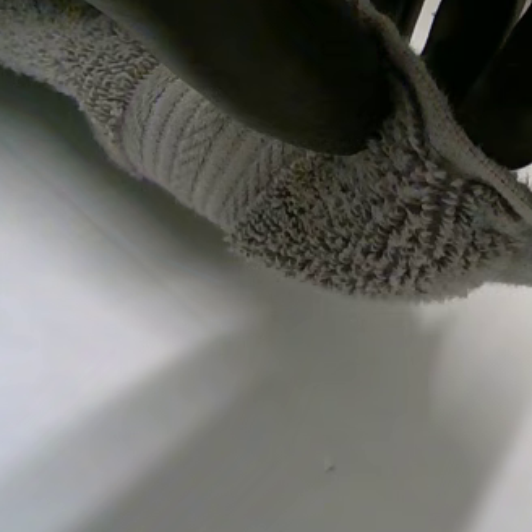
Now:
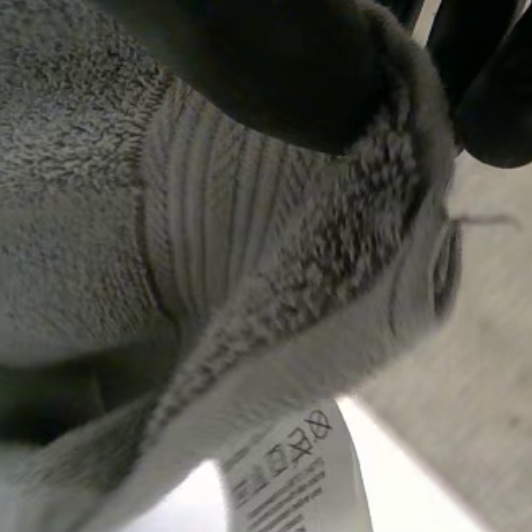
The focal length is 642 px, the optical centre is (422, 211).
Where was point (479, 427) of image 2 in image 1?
out of view
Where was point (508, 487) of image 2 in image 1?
out of view
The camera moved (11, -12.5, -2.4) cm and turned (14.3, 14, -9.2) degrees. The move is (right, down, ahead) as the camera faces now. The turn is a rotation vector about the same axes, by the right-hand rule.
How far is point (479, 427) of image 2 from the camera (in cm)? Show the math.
Same point in image 1: out of view, so can't triangulate
Estimated depth ≈ 67.9 cm
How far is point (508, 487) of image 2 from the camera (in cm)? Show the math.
Same point in image 1: out of view, so can't triangulate
Estimated depth ≈ 67.3 cm
